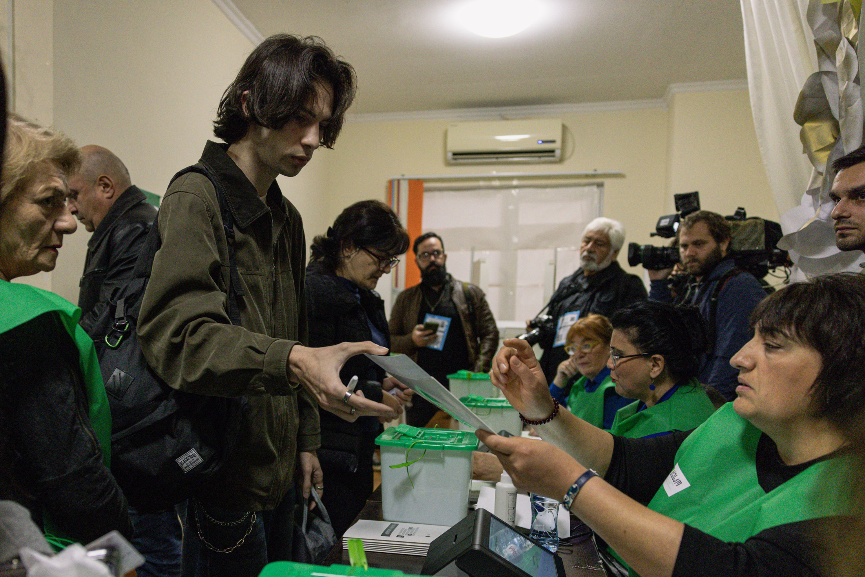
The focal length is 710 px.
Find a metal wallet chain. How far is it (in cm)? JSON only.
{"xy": [222, 524], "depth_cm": 125.8}
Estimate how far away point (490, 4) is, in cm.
327.6
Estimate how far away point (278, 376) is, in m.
1.071
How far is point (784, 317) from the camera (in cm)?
110.1
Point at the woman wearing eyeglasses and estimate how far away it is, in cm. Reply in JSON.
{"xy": [353, 322], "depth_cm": 196.1}
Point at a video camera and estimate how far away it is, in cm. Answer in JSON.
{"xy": [740, 244], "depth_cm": 241.4}
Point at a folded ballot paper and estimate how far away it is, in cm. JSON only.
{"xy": [428, 388], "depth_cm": 106.3}
